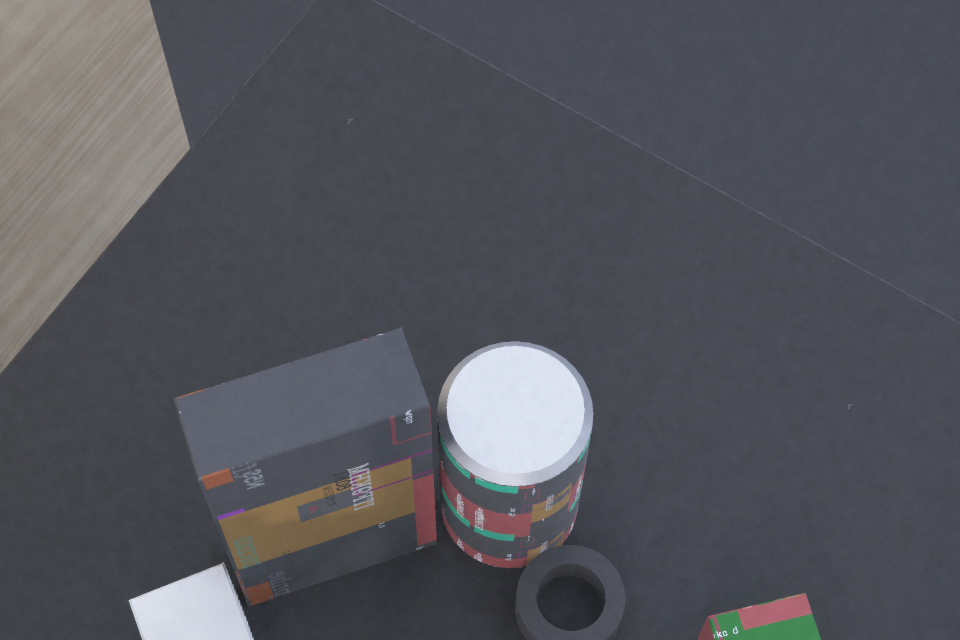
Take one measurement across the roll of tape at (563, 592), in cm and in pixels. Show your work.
Real size ≈ 5.0 cm
Endpoints: (516, 592), (624, 592)
Apparent size = 624 - 516 = 108 px
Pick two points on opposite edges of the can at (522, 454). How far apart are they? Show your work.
Real size ≈ 6.3 cm
Endpoints: (439, 454), (587, 454)
Apparent size = 587 - 439 = 148 px
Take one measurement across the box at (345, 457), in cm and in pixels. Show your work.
Real size ≈ 9.3 cm
Endpoints: (207, 503), (431, 430)
Apparent size = √((431 - 207)² + (503 - 430)²) = 236 px
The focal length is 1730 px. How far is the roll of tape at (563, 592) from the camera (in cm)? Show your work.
Depth = focal length · real size / apparent size = 1730 · 5.0 / 108 = 80.1 cm
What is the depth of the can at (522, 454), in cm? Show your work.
Depth = focal length · real size / apparent size = 1730 · 6.3 / 148 = 73.6 cm
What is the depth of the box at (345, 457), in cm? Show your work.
Depth = focal length · real size / apparent size = 1730 · 9.3 / 236 = 68.2 cm
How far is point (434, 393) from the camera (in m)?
0.865
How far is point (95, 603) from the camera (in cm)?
81.8
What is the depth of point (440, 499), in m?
0.830
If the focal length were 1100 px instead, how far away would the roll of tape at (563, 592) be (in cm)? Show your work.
Depth = focal length · real size / apparent size = 1100 · 5.0 / 108 = 50.9 cm
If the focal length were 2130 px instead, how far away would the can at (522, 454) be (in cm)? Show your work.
Depth = focal length · real size / apparent size = 2130 · 6.3 / 148 = 90.7 cm
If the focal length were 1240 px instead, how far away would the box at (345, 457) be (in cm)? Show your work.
Depth = focal length · real size / apparent size = 1240 · 9.3 / 236 = 48.9 cm
